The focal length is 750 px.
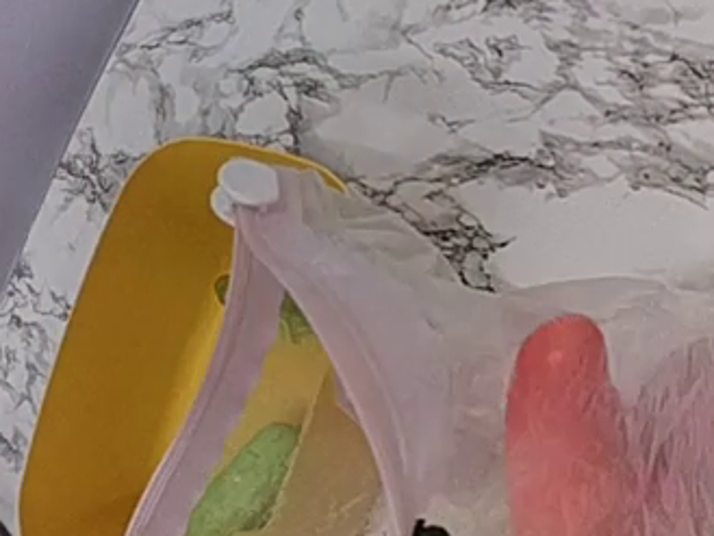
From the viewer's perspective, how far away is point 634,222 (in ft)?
1.353

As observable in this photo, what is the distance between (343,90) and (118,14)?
411 millimetres

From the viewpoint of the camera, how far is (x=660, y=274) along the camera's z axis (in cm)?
39.6

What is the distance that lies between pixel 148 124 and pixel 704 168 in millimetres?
494

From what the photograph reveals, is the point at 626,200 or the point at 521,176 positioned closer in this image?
the point at 626,200

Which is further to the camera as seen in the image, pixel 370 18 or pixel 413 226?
pixel 370 18

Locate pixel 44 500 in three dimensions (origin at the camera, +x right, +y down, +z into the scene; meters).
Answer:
(-0.215, 0.164, 0.473)

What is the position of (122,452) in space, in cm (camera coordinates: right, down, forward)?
(-17.4, 13.9, 53.0)

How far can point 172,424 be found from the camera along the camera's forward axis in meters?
0.550

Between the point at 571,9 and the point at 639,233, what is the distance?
165 millimetres

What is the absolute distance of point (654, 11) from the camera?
434 millimetres

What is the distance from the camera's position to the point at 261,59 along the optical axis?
2.030 feet

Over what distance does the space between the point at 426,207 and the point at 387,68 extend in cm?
12.0

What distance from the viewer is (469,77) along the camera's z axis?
0.500 metres

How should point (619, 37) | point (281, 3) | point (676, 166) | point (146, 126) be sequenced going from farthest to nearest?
point (146, 126) > point (281, 3) > point (619, 37) > point (676, 166)

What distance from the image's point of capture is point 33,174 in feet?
2.615

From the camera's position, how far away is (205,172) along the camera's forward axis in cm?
49.1

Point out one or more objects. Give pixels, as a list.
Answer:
- pink ball (706, 435)
- zipper strip (326, 333)
